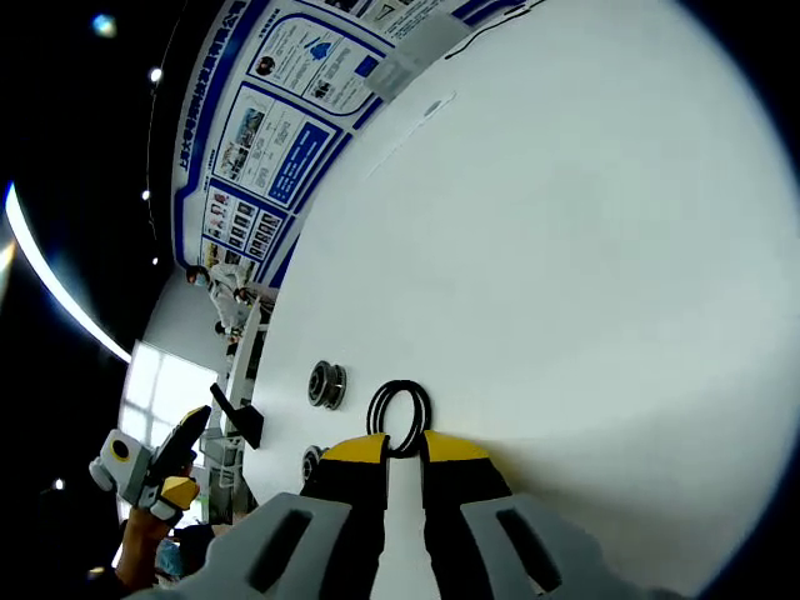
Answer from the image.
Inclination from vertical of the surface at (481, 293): 90°
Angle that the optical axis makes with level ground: 31°
